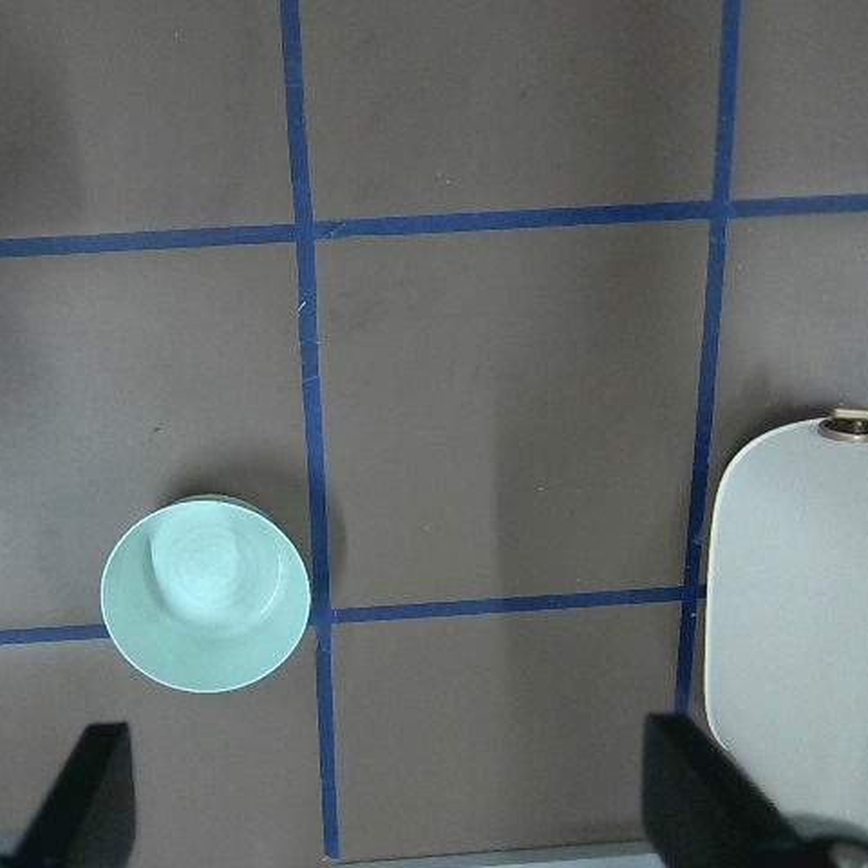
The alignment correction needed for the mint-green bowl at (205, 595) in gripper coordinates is 3.4 inches left and 3.1 inches down.
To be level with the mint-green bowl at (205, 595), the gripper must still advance 13.9 inches.
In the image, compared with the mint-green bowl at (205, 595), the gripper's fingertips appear lower.
